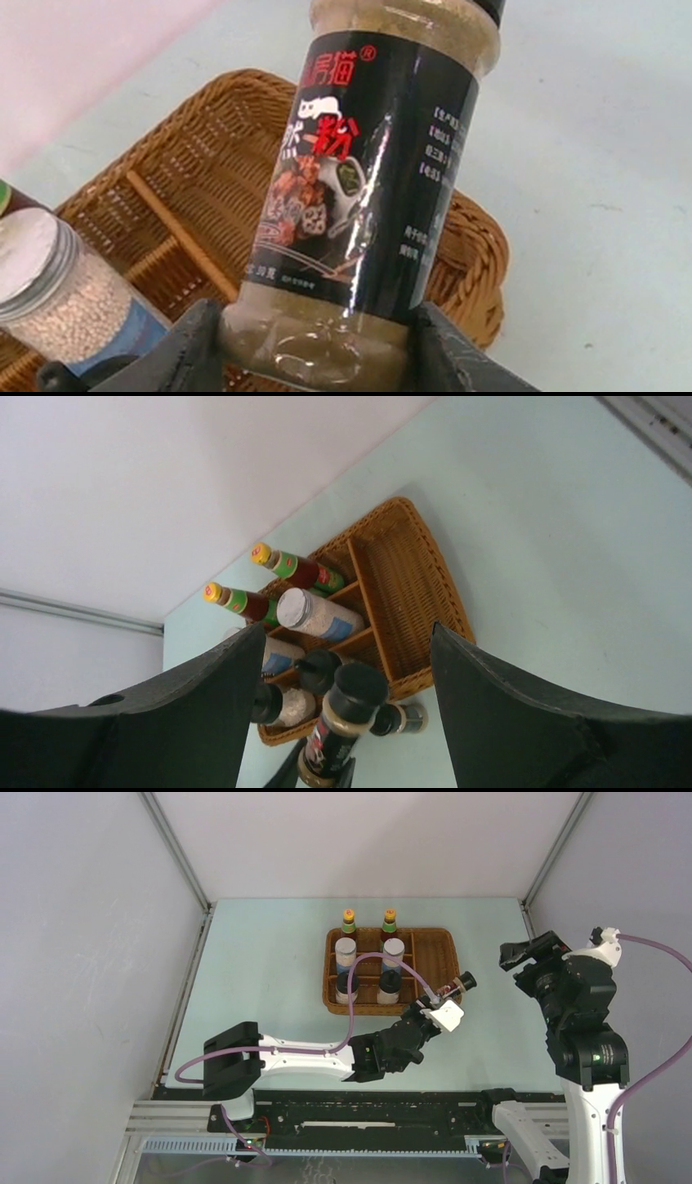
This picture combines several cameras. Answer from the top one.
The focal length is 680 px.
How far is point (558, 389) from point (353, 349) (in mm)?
272

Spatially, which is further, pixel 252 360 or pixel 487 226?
pixel 487 226

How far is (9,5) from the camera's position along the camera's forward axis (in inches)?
23.57

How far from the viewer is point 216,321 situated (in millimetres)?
126

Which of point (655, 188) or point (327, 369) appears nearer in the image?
point (327, 369)

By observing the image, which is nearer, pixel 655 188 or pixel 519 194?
pixel 655 188

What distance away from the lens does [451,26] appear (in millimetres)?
129

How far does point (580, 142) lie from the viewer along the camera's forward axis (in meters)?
0.45

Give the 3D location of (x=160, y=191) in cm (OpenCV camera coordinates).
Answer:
(-14.2, -0.3, 51.9)

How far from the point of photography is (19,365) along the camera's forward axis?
0.41m

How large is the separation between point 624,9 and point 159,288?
1.272ft

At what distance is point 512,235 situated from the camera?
16.58 inches

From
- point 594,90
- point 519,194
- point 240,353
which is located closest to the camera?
point 240,353

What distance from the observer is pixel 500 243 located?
344 mm

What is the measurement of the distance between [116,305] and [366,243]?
26.7 cm

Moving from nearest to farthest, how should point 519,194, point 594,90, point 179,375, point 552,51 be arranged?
1. point 179,375
2. point 519,194
3. point 594,90
4. point 552,51

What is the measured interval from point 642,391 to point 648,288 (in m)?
0.06

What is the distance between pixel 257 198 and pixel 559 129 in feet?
0.71

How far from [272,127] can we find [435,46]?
0.41 metres

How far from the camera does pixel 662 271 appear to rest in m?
0.38

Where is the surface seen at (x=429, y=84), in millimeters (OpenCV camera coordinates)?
(15, -20, 127)

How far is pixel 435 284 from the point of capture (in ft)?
1.32

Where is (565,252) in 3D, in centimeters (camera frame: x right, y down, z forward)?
(12.9, 3.4, 40.2)
